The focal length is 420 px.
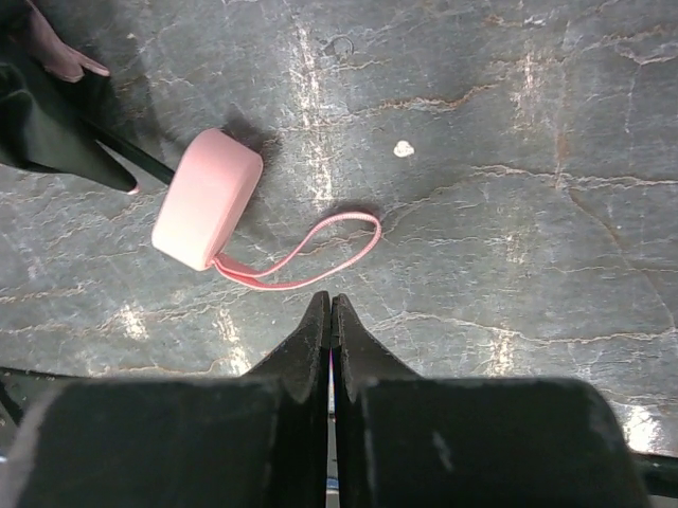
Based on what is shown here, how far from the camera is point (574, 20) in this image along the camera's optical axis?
0.401ft

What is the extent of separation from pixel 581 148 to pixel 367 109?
0.243 ft

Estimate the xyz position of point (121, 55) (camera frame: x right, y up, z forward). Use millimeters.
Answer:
(-85, 79, 161)

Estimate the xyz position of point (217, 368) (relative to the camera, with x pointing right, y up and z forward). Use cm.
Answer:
(-7.0, -6.6, 24.1)

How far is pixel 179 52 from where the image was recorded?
15.5 centimetres

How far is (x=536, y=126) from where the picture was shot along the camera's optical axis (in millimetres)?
139

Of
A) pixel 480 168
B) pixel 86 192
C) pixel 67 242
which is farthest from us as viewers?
pixel 67 242

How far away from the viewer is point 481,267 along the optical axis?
0.554 feet

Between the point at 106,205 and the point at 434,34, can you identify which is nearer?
the point at 434,34

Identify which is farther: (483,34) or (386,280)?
(386,280)

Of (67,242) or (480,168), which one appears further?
(67,242)

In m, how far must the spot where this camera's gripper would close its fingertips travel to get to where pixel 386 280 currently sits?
0.042

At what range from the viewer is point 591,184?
0.471 feet

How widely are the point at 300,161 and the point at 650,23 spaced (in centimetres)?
11.9

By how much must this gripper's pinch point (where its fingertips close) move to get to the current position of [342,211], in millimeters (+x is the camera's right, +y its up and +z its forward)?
(4, 36, 22)

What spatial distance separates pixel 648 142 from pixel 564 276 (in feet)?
0.181

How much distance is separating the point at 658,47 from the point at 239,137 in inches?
5.56

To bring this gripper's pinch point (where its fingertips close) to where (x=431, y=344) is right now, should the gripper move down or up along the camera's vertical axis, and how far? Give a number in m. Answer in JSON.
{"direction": "down", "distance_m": 0.024}

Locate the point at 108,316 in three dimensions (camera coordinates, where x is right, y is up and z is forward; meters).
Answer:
(-0.134, -0.036, 0.242)

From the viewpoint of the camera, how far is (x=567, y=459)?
0.100 feet

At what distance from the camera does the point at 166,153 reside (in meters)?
0.178

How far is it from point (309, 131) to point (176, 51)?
0.059 metres

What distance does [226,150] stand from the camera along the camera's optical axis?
148mm

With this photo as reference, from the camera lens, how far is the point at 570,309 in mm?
169

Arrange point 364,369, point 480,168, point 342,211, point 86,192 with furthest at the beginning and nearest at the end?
point 86,192 → point 342,211 → point 480,168 → point 364,369

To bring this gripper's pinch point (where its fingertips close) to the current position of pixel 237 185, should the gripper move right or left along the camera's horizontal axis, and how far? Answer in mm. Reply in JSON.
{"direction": "left", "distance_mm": 34}

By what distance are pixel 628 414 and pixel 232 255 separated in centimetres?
19.6
